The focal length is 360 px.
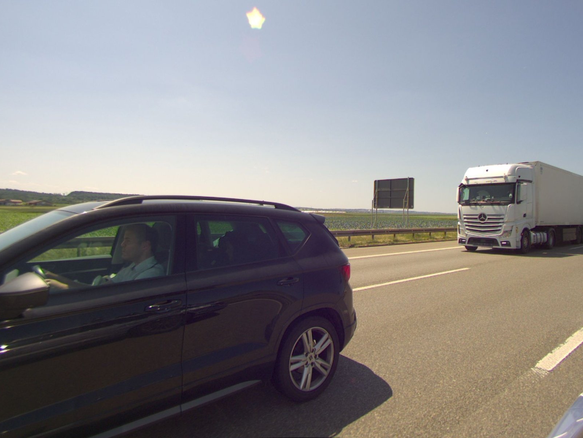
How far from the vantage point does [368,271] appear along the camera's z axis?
32.1 ft

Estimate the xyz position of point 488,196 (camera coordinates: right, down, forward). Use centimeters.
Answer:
(930, -103, 1680)

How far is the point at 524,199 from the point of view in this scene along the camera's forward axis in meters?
14.7

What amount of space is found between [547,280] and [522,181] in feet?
26.2

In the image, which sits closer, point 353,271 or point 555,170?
point 353,271

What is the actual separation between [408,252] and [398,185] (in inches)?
426

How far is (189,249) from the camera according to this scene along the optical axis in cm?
243

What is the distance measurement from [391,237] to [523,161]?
751cm

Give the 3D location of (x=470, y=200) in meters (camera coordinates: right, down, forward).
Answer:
(8.08, -0.78, 16.06)

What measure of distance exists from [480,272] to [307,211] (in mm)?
8166

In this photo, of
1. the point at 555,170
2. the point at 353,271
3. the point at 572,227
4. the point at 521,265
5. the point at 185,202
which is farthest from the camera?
the point at 572,227

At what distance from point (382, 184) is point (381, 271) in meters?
17.3

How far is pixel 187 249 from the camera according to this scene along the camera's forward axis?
94.4 inches

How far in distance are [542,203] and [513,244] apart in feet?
10.8

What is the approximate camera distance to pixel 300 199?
329 cm

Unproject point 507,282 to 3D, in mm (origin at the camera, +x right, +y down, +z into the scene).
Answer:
(4903, 1374, 8073)

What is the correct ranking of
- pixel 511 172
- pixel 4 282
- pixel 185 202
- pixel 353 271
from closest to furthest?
1. pixel 4 282
2. pixel 185 202
3. pixel 353 271
4. pixel 511 172

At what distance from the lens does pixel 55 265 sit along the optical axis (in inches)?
109

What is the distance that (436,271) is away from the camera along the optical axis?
984 centimetres

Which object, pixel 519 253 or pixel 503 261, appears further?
pixel 519 253

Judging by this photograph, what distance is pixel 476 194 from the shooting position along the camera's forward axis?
17.4 m

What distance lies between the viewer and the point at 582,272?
31.2 feet

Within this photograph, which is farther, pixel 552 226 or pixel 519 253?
pixel 552 226
